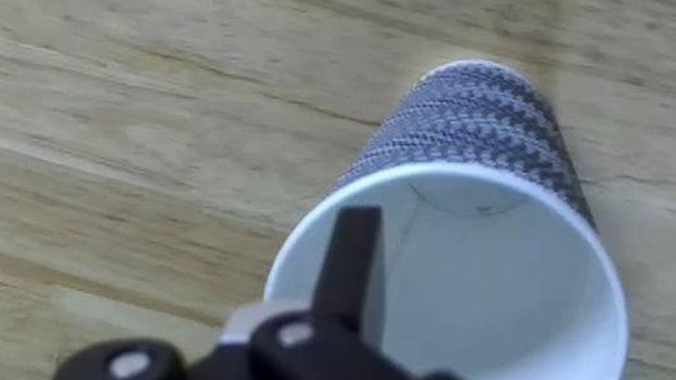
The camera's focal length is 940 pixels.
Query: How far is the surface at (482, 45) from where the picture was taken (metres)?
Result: 0.333 m.
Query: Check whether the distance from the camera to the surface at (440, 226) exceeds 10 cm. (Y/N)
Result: Y.
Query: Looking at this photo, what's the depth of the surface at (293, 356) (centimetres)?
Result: 11.3 cm.
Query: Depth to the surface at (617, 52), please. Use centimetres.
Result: 32.4 cm.
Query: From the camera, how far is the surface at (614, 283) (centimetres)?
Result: 20.7 cm.
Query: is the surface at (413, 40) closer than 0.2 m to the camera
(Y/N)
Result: N.
